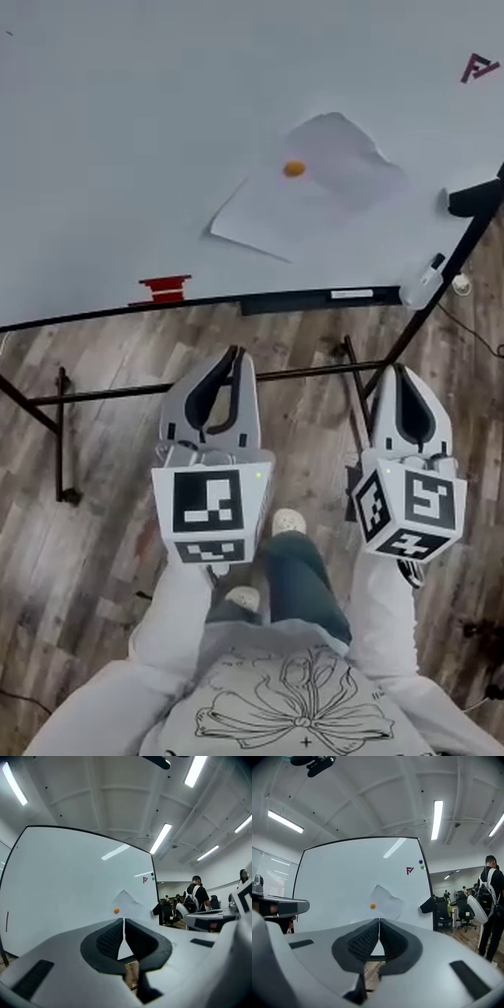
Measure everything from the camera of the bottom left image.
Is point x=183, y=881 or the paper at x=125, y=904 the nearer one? paper at x=125, y=904
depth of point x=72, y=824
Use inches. 79.0
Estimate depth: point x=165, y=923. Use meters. 2.784
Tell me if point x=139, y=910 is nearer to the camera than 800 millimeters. Yes
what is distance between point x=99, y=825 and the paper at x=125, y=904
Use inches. 115.7
